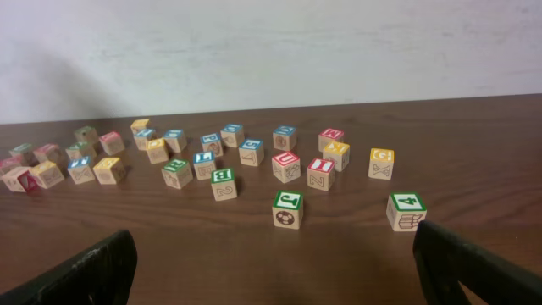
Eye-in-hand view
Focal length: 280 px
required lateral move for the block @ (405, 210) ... right
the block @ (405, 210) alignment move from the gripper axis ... 14.2 cm right / 10.4 cm down
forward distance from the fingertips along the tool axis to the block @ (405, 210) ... 16.4 cm
